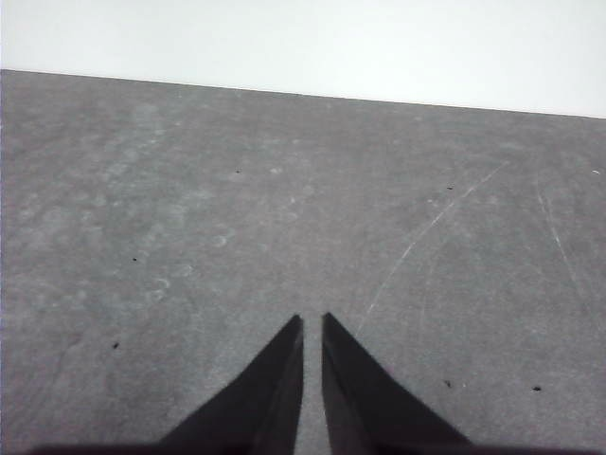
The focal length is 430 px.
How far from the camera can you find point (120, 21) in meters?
0.673

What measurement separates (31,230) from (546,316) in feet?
1.320

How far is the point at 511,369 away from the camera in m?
0.268

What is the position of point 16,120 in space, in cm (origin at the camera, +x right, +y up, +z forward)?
(-37.0, 13.2, 53.8)

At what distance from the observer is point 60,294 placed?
28.9 cm

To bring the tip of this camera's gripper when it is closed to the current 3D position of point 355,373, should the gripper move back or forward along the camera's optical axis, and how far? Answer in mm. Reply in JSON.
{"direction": "back", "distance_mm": 36}

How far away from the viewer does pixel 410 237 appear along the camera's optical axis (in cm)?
38.4

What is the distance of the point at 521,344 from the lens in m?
0.286

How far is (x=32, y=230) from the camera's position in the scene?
34.6 cm

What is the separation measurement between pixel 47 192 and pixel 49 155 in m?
0.088

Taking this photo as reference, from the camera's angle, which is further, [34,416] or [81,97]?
[81,97]

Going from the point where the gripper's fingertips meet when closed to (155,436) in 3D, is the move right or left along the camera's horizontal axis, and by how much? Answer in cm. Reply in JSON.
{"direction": "left", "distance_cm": 7.8}

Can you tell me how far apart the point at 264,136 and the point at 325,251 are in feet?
0.832

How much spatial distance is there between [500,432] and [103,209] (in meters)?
0.347

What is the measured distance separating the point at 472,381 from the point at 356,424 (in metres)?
0.213

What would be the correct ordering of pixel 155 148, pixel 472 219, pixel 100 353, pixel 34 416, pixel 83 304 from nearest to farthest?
pixel 34 416, pixel 100 353, pixel 83 304, pixel 472 219, pixel 155 148

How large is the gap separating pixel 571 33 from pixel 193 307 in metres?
0.701

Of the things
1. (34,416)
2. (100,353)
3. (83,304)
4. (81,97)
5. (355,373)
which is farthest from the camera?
(81,97)

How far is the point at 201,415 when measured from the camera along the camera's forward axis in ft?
0.243

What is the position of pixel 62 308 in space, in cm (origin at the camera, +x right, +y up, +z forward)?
(-16.1, -5.4, 27.9)

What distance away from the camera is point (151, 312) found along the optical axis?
283mm

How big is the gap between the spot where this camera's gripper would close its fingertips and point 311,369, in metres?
0.143

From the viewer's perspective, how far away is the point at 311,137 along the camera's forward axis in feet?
1.856

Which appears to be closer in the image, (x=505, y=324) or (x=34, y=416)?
(x=34, y=416)

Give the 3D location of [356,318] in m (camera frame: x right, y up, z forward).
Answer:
(0.032, -0.063, 0.294)

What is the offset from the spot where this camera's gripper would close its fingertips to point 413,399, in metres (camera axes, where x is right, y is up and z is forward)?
(0.018, -0.002, -0.044)

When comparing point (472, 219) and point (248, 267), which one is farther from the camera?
point (472, 219)
